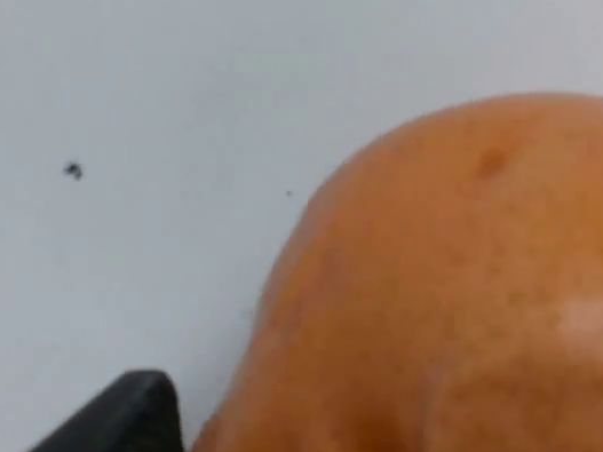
- Say the depth of the point at 383,426. (Unit: centimeters)
= 8.3
- Determine whether the point at 136,220 is located at a distance greater than 10 cm from the camera. Answer yes or no.
= yes
- How much distance separates the camera from the point at 110,397 in centimeters?
= 11.1
